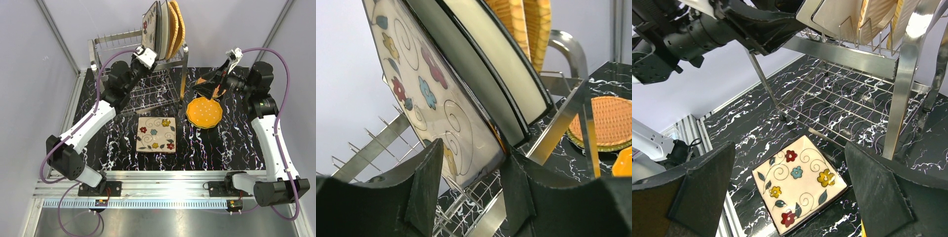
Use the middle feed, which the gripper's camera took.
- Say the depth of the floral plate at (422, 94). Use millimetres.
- 197 millimetres
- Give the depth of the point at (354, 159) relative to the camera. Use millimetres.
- 295 millimetres
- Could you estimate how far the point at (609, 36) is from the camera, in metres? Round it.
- 0.68 metres
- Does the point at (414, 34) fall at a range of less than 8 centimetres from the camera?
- Nope
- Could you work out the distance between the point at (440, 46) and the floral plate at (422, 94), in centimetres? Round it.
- 9 centimetres
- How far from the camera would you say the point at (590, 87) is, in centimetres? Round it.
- 68 centimetres
